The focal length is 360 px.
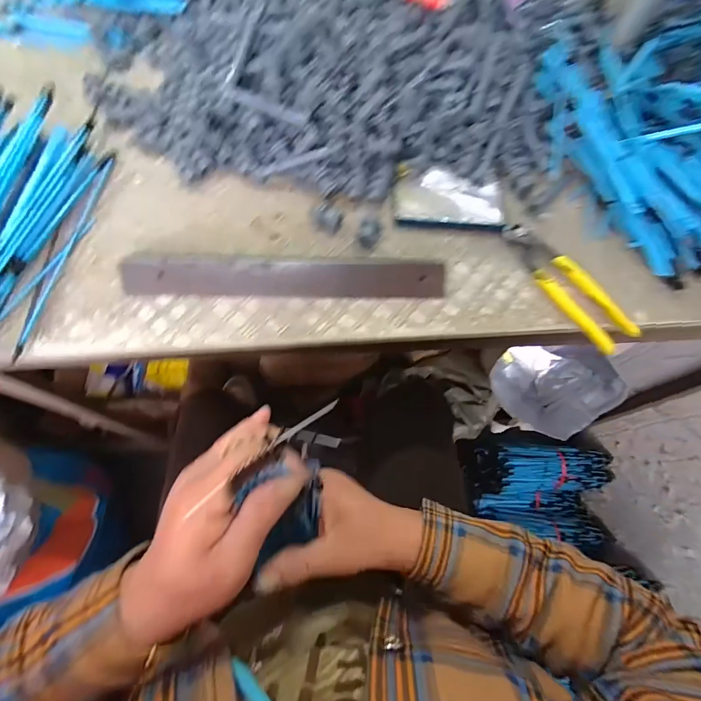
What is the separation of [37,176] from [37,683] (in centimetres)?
41.7

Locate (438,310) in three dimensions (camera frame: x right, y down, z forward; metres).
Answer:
(0.090, -0.041, 0.370)

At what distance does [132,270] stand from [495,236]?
0.38 meters

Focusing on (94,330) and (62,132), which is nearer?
(94,330)

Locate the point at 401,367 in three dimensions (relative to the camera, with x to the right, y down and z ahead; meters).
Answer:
(0.139, 0.046, 1.001)

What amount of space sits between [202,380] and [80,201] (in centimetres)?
59.1

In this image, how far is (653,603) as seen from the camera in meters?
0.25

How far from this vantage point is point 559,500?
37.89 inches

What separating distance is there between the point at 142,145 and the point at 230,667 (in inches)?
20.09

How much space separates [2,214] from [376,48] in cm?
41.4

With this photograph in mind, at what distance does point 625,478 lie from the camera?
868 mm

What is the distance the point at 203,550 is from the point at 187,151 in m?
0.41

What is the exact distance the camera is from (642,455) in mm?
826

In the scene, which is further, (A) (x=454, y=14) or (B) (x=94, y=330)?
(A) (x=454, y=14)

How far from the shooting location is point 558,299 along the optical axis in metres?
0.37

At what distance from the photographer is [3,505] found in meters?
0.54

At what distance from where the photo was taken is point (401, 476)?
1.724ft

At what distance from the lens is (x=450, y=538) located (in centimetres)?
27.4

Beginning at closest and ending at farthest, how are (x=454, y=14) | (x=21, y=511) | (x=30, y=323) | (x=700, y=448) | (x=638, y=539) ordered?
(x=30, y=323) < (x=454, y=14) < (x=21, y=511) < (x=700, y=448) < (x=638, y=539)

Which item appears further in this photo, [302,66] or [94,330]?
[302,66]

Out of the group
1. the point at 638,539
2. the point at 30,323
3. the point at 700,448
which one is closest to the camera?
the point at 30,323

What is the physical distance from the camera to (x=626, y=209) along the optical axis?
40.4 centimetres

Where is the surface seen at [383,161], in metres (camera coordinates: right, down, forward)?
(0.038, -0.218, 0.420)
